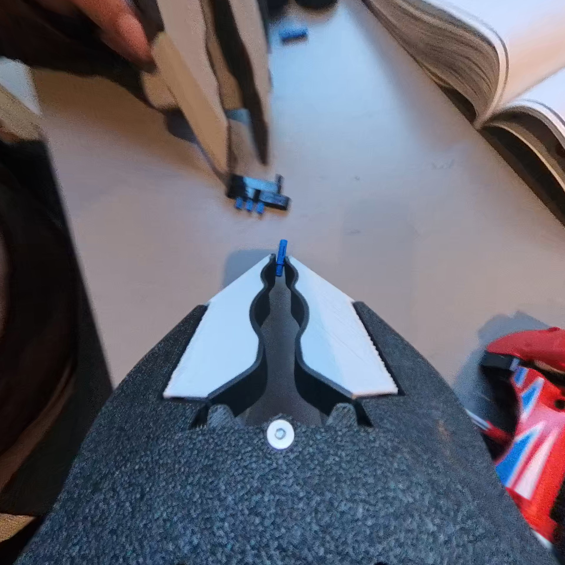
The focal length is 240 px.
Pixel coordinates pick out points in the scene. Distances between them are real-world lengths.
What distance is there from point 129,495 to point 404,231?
189mm

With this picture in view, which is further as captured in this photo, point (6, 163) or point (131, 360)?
point (6, 163)

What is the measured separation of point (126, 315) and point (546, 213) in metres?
0.307

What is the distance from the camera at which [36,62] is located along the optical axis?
0.649 feet

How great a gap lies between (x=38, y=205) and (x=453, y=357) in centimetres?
43.5

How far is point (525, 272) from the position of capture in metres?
0.164

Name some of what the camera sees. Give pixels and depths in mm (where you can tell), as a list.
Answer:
- open instruction book (477,70): 166 mm
- small blue pin (280,258)

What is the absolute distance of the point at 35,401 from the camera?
0.225m

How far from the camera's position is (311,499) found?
0.043 m

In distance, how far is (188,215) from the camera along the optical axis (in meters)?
0.176

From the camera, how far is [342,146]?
0.185 metres

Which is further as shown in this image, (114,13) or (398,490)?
(114,13)

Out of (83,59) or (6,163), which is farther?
(6,163)

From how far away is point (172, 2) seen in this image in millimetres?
109

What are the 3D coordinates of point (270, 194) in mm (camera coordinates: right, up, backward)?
(-8, 63, -170)

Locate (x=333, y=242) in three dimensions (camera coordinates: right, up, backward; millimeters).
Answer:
(37, 29, -170)

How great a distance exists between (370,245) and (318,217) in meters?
0.043

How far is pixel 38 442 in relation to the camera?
227 millimetres
